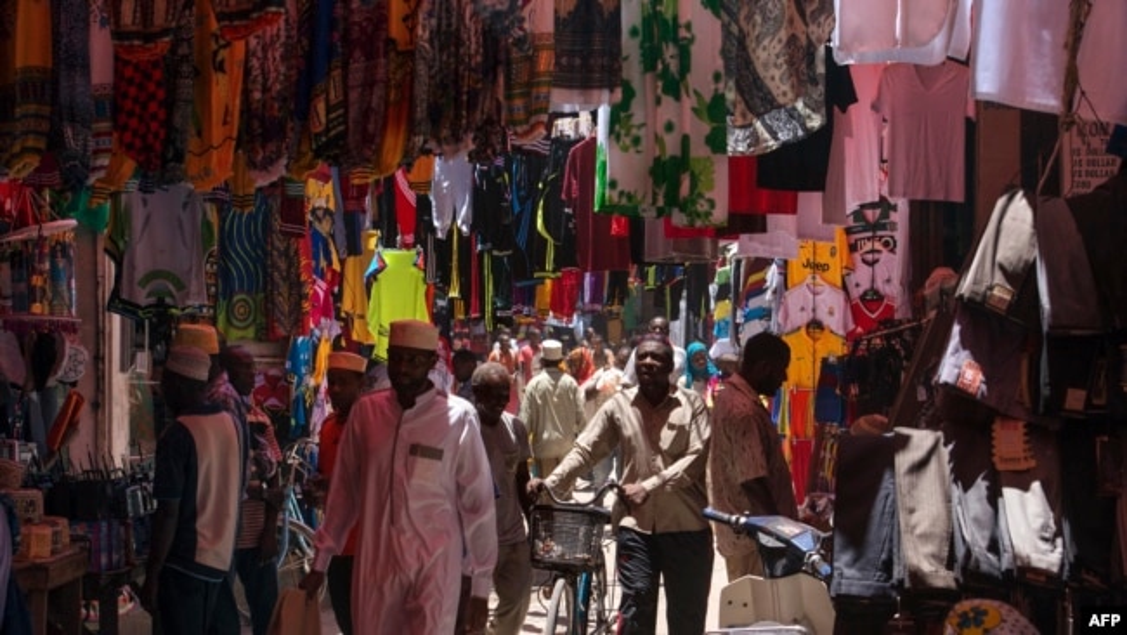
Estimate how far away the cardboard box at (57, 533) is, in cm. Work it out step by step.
Opposite edges: (52, 516), (59, 554)
Real size ≈ 18.6 cm
Size in pixels = √((59 − 52)² + (554 − 516)²) = 39 px
Focal length ≈ 1430 px
Depth = focal length × real size ÷ size in pixels = 1430 × 18.6 ÷ 39 = 682.0 cm
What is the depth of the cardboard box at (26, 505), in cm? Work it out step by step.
Opposite edges: (8, 497), (43, 497)
Real size ≈ 16.7 cm
Size in pixels = 43 − 8 = 35 px
Depth = focal length × real size ÷ size in pixels = 1430 × 16.7 ÷ 35 = 682.3 cm
